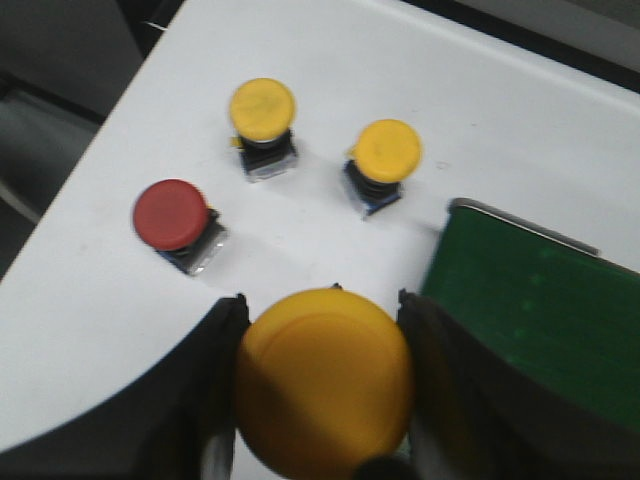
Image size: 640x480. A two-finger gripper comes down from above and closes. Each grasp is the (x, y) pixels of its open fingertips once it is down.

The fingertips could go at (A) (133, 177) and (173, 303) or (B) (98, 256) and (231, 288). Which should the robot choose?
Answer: A

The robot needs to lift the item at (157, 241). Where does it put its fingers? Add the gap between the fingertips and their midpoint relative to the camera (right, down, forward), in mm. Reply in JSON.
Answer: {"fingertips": [[121, 220], [236, 233]], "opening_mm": 66, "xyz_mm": [-82, 6, 286]}

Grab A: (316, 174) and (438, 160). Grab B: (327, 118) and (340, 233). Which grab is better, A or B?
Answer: A

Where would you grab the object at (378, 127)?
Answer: [[335, 149], [423, 190]]

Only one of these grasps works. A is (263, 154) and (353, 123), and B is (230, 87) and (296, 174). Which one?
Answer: B

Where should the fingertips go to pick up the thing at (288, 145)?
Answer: [[214, 131], [309, 128]]

